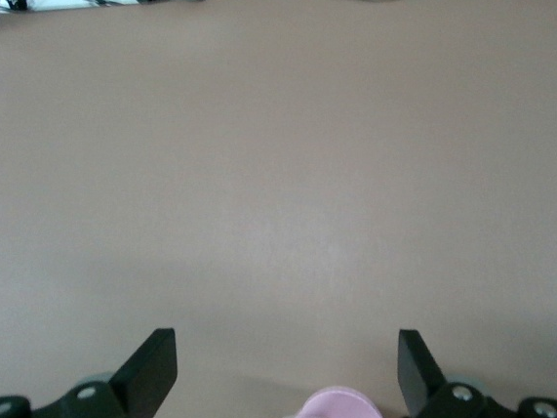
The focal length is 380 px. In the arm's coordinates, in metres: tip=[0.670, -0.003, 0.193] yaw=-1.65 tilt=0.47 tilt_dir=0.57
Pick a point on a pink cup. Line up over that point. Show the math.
Pink cup: at (338, 412)
Spot straight below the gripper: (363, 333)
Error right in the image ≈ -0.013 m
Error up in the image ≈ -0.054 m
Image right, in the arm's axes = (cos(yaw), sin(yaw)) = (cos(-1.65), sin(-1.65)) = (-0.079, -0.997)
Image up, in the arm's axes = (-sin(yaw), cos(yaw)) = (0.997, -0.079)
Move = error right × image right + error up × image up = -0.013 × (-0.079, -0.997) + (-0.054) × (0.997, -0.079) = (-0.053, 0.017) m
Goal = tip + move = (0.670, -0.003) + (-0.053, 0.017) = (0.617, 0.014) m
Distance to move = √((-0.053)² + 0.017²) = 0.056 m
Already lined up (within 0.02 m)? 0.056 ≥ 0.02, so no
